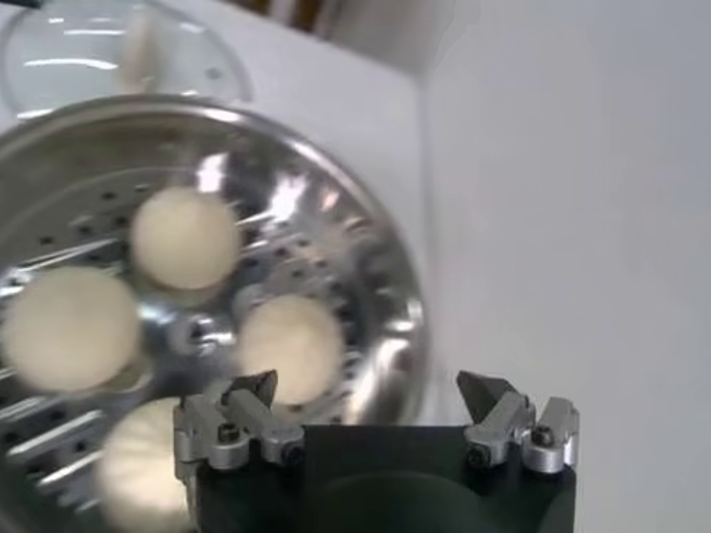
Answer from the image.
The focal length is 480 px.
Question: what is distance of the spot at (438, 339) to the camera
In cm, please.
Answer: Its depth is about 59.6 cm.

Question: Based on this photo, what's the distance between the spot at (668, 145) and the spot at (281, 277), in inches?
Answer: It comes to 12.3 in.

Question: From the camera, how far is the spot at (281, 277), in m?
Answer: About 0.382 m from the camera.

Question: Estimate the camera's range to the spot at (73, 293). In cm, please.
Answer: Approximately 27.6 cm.

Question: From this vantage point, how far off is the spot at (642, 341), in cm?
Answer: It's 34.1 cm away.

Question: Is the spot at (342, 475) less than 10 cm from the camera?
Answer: No

